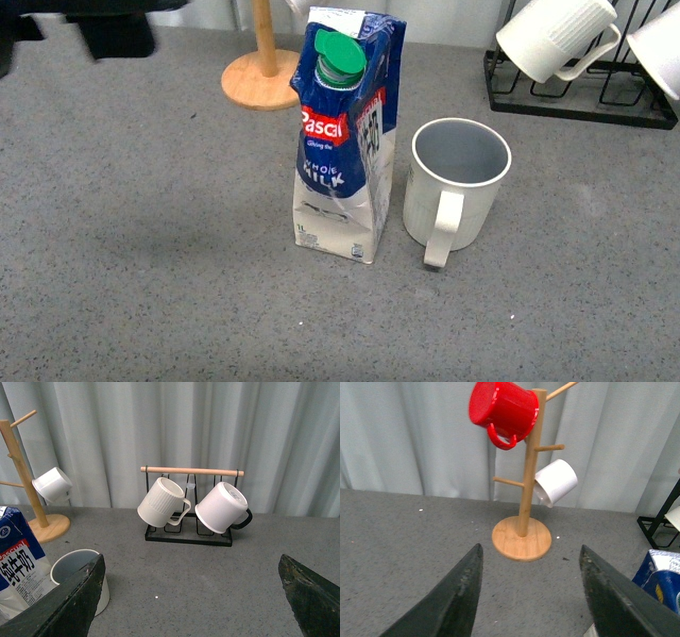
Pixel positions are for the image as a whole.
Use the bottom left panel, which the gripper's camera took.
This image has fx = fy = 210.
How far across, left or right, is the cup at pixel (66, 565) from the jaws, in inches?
With respect to the gripper tips, the lateral displacement of the cup at pixel (66, 565) is 7.4 in to the left.
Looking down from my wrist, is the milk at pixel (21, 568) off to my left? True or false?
true
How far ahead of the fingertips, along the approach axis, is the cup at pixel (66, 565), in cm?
Moving straight along its axis, the tool tip reaches the level of the cup at pixel (66, 565) after 19.4 cm.
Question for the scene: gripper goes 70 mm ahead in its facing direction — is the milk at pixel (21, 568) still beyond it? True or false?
true
